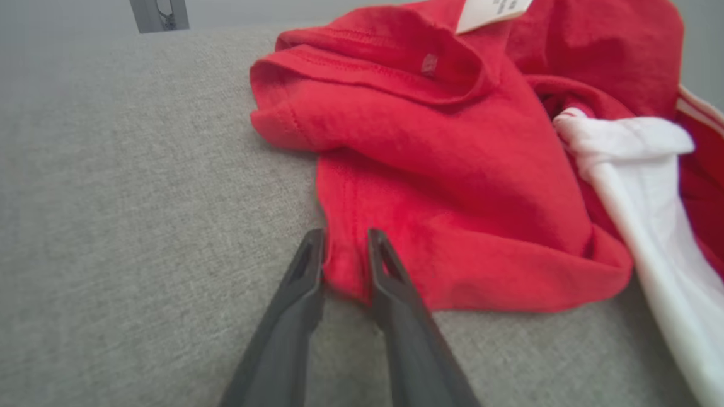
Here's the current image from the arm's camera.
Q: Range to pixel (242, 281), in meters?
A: 0.095 m.
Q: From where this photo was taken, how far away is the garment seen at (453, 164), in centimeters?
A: 11.0 cm.
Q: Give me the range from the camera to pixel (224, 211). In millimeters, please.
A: 110 mm.
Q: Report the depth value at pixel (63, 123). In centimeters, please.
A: 12.4 cm.
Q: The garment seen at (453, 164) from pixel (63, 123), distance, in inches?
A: 6.3 in.
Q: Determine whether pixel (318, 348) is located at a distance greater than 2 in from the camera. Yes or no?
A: Yes.
